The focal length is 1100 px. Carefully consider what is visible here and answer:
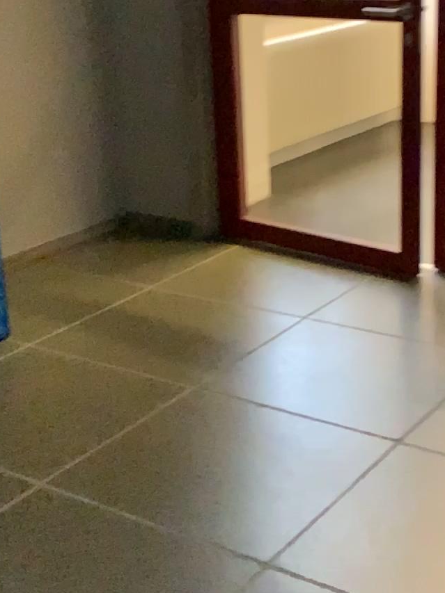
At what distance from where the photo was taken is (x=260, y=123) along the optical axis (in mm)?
4923

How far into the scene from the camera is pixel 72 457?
123 inches

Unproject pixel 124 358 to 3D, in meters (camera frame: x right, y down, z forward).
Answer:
(-0.33, 0.21, 3.75)

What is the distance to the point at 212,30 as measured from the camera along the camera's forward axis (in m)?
4.69

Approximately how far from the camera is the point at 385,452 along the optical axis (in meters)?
3.05

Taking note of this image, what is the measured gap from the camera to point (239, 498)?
9.41 ft

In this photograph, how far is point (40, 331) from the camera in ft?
13.1

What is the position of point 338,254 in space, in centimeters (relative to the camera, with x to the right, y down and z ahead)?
(48, -18, 459)

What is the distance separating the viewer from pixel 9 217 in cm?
464

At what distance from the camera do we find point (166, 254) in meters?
4.78

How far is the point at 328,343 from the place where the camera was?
3786 millimetres
